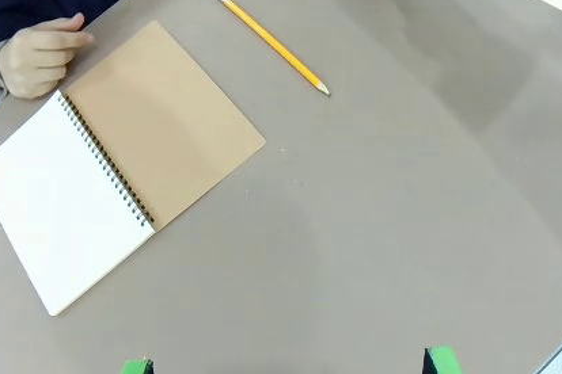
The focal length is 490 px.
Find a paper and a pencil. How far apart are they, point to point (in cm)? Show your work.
Paper: at (177, 136), depth ≈ 48.6 cm
Pencil: at (231, 4), depth ≈ 50.5 cm
Gap in the image plane ≈ 15.8 cm
Depth gap = 50.5 - 48.6 = 1.9 cm
Straight-line distance = √(gap in the image plane² + depth gap²) = √(15.8² + 1.9²) = 15.9 cm
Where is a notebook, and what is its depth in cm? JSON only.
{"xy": [122, 152], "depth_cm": 49.5}
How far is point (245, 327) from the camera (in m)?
0.432
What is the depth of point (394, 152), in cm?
44.1
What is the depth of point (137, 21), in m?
0.532
